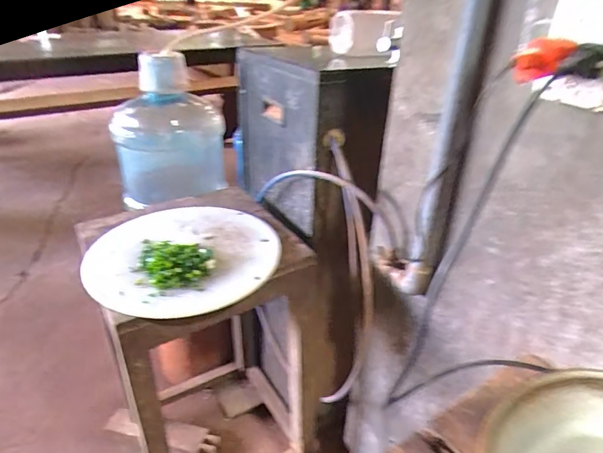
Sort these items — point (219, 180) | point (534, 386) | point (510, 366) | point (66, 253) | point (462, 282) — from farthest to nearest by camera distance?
point (66, 253) → point (219, 180) → point (462, 282) → point (510, 366) → point (534, 386)

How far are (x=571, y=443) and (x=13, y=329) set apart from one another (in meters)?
1.663

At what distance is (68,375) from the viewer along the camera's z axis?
4.407 feet

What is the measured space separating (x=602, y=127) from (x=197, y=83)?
8.585 ft

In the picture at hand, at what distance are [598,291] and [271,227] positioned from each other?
0.535 metres

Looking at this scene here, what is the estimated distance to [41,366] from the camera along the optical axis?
4.506 ft

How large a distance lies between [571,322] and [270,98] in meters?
0.644

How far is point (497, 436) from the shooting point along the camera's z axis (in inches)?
15.81

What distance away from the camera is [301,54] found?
1057mm

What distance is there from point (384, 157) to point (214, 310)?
37.7cm

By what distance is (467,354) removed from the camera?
0.696 meters

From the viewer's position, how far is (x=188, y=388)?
121.0cm

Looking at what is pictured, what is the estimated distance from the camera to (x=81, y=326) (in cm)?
151.0

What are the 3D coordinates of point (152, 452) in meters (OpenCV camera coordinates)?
(-0.265, 0.403, 0.775)

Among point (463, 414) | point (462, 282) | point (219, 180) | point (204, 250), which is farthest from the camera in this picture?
point (219, 180)

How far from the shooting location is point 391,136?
721mm

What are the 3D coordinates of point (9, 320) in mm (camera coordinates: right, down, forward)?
(-1027, 329, 1529)

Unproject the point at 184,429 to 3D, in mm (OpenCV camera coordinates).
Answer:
(-303, 527, 1128)

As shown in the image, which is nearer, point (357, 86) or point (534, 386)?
point (534, 386)

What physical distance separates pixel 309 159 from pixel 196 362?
2.554 feet

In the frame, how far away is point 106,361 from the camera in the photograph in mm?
1363

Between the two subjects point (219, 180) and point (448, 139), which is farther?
point (219, 180)

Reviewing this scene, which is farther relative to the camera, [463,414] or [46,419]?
[46,419]
